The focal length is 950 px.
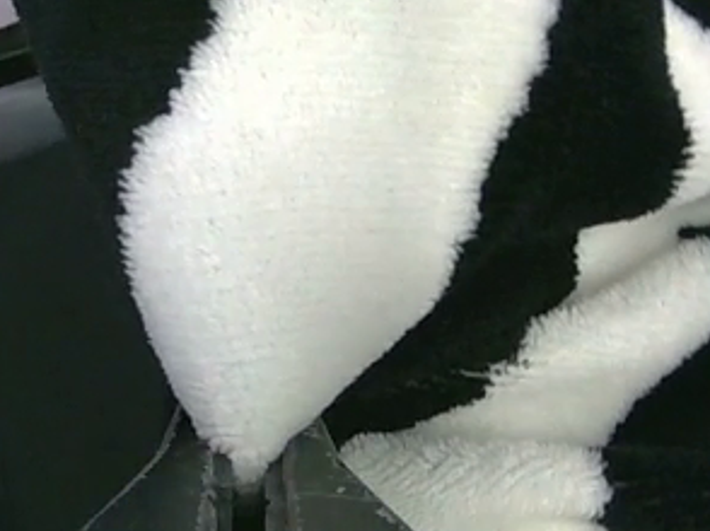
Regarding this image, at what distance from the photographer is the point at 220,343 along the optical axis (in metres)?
0.11

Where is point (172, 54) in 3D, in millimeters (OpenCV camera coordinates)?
(-22, -26, 113)

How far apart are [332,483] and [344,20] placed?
0.06m

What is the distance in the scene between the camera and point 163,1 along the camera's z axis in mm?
113

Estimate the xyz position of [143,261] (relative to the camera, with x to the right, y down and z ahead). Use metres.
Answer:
(-0.025, 0.000, 0.111)

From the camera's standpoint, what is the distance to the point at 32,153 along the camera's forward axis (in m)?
0.39

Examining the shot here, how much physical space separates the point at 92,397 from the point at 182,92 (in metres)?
0.24

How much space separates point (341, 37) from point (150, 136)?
2.8 centimetres

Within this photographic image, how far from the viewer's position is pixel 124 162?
0.363ft

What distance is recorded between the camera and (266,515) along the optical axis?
0.308ft

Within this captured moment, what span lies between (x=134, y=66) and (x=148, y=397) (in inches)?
9.36

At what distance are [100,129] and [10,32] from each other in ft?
0.91

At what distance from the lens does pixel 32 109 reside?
377 mm

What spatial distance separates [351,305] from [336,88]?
2.8 centimetres

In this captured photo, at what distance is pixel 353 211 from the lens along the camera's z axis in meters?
0.12

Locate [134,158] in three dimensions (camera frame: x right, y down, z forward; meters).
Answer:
(-0.026, -0.013, 0.111)

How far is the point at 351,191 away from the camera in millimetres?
122

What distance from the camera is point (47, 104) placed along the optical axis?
1.241 feet
